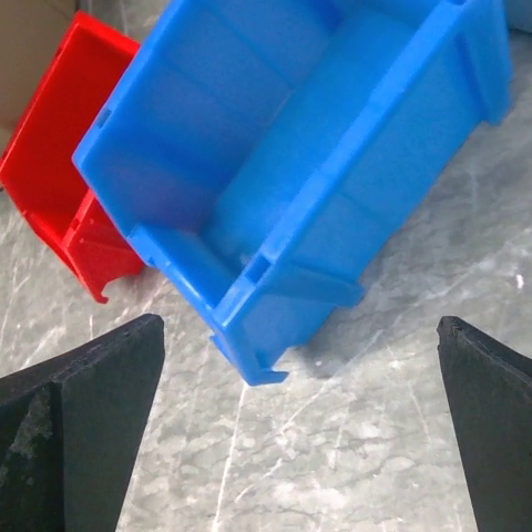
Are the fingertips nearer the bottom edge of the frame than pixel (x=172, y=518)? No
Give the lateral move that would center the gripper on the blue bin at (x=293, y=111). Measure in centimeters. 1.2cm to the left
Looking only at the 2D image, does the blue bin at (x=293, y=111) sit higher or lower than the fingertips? Higher
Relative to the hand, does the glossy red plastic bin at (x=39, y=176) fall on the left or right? Left
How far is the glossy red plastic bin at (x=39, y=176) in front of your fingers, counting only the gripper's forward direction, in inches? Approx. 8.8in
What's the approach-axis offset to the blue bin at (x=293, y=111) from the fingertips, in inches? Approx. 8.7in
